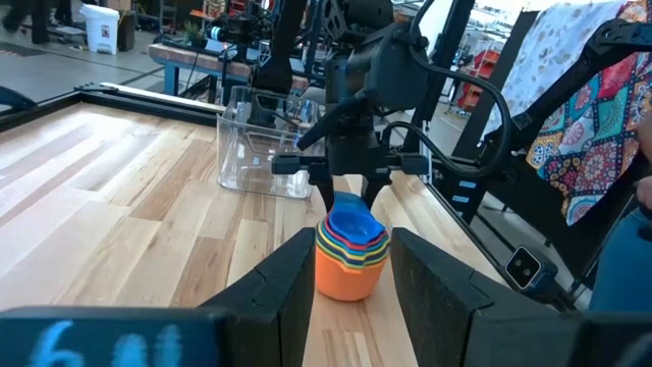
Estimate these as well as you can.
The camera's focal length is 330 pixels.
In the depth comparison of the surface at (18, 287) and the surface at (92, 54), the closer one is the surface at (18, 287).
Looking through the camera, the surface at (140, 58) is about 5.10 m away.
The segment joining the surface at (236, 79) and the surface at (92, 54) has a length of 4.40 m.
